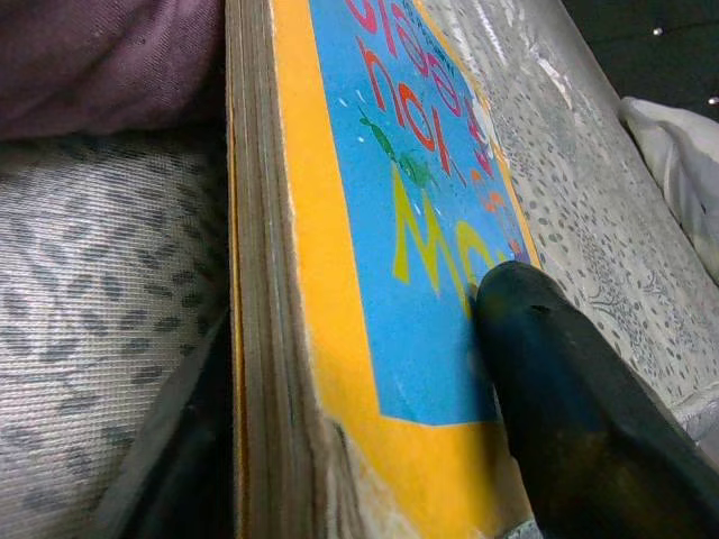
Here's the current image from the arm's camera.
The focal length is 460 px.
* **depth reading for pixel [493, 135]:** 239 mm
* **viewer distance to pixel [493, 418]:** 87 mm
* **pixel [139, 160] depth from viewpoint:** 108 mm
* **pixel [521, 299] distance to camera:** 84 mm
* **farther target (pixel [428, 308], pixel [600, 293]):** pixel [600, 293]
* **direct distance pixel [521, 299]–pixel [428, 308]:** 17 mm
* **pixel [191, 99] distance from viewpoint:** 100 mm
